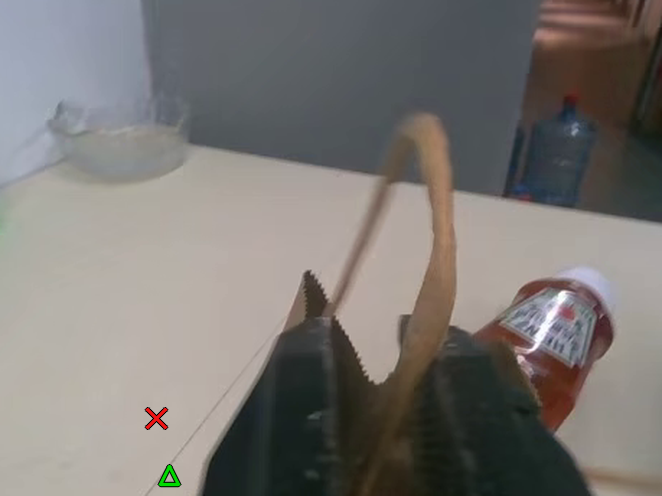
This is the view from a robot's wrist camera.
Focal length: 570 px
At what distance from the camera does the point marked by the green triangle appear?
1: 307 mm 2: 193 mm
1: 307 mm
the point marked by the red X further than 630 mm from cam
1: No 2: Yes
1: No
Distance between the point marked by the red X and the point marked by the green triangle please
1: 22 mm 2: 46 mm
2: 46 mm
